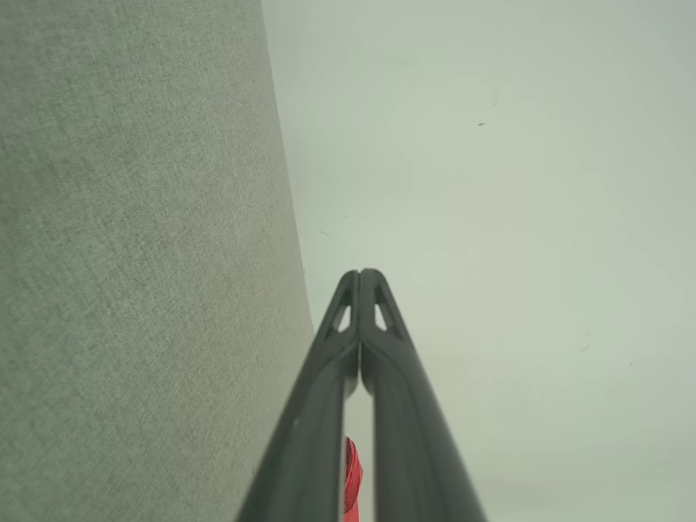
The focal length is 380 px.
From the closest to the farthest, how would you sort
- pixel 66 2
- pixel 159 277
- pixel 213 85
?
pixel 66 2, pixel 159 277, pixel 213 85

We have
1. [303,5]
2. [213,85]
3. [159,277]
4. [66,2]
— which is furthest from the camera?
[303,5]

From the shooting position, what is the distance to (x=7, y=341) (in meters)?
0.14

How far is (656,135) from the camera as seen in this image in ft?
1.66

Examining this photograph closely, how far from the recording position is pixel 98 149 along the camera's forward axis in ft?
0.60

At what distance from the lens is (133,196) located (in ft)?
0.69

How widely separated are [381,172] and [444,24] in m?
0.21

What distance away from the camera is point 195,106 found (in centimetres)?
28.5

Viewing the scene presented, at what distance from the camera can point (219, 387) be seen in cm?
30.9

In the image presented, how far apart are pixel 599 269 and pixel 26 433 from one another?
68.3 centimetres

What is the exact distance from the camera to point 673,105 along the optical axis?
19.09 inches

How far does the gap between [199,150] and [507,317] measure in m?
0.54

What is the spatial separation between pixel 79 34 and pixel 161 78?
6.8 centimetres

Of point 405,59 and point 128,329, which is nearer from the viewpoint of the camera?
point 128,329

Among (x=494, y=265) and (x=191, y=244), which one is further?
(x=494, y=265)

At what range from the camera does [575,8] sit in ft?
1.59

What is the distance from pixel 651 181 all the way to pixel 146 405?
0.66 m

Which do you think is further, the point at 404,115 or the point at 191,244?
the point at 404,115

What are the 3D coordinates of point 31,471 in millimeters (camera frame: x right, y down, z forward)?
(-128, 85, 148)

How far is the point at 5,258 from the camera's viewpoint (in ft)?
0.46

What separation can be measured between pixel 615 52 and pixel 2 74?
0.65 meters

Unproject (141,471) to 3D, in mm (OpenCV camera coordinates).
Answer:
(-116, 118, 209)

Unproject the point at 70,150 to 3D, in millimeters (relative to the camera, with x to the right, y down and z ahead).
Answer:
(-123, -49, 168)
